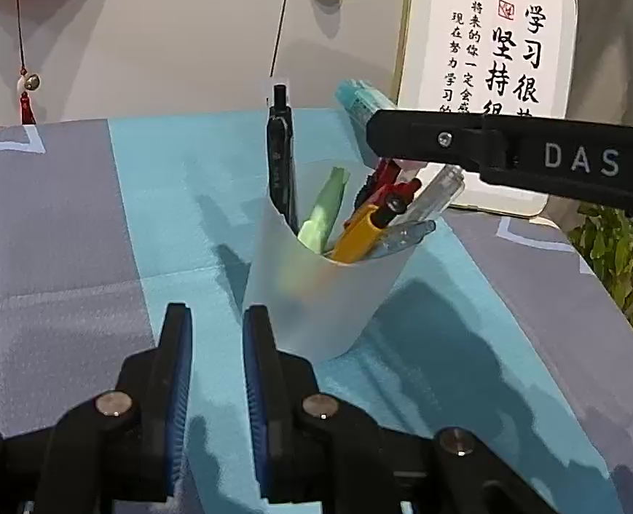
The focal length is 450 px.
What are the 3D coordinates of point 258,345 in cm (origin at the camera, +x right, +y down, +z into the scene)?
(-1.3, 2.1, 10.3)

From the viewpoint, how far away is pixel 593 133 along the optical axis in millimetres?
81

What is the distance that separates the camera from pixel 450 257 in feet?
1.151

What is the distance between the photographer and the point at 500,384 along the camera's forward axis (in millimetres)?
278

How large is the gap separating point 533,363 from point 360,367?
141 millimetres

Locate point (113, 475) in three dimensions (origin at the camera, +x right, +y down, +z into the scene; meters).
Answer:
(-0.033, 0.040, 0.066)

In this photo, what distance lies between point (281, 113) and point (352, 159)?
240 mm

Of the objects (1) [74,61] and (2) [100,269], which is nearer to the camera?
(2) [100,269]

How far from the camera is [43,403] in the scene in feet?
0.617

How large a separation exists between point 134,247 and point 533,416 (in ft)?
0.961

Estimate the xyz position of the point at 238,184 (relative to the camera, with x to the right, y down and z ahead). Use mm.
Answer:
(-61, -57, 344)

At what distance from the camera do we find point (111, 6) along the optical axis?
0.449 meters

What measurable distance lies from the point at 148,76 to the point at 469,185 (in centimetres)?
44.1

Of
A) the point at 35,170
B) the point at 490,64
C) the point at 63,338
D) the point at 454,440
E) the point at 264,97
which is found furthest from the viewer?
the point at 264,97

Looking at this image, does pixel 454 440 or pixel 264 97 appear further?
pixel 264 97

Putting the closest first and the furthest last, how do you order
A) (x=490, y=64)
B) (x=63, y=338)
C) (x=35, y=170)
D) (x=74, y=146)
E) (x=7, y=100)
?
(x=63, y=338) → (x=35, y=170) → (x=74, y=146) → (x=490, y=64) → (x=7, y=100)

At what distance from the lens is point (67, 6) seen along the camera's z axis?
42.3 centimetres

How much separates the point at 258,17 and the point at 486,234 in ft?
1.359

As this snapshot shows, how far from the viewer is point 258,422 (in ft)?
0.280

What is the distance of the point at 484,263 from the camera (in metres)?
0.357

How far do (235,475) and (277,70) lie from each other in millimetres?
572

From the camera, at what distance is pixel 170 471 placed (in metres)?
0.070
